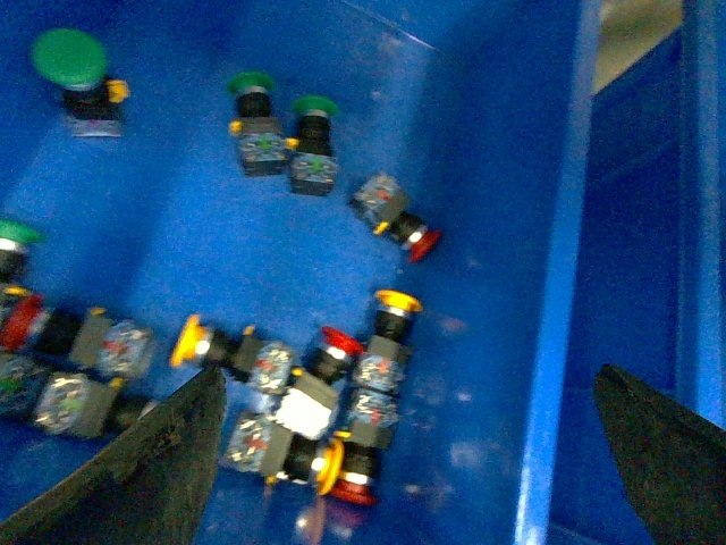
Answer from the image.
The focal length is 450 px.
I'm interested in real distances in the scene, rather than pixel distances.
- I'm wondering how far the point at <115, 493> is from the point at <677, 512>.
- My estimate is 88 millimetres.
- Is it the case that the point at <111, 345> is closer to the camera than the point at <429, 97>? Reply YES or NO.
- YES
- How far from the camera would you say the point at <84, 165> is?
- I'd say 320 millimetres.
- How far would I have to move to get from the point at <121, 396> to the point at <84, 165> in a straight line?
- roughly 166 millimetres
- Report the depth value at the point at <115, 493>.
- I'd say 63 millimetres.
- Any idea how far the point at <111, 345> is from the point at <275, 83>?
- It comes to 252 millimetres.
- is the camera less than 400 millimetres away from the point at <121, 396>
Reply YES or NO.
- YES
- How far into the scene is the point at <275, 83>, counting from the camera?
- The point at <275, 83> sits about 391 millimetres away.
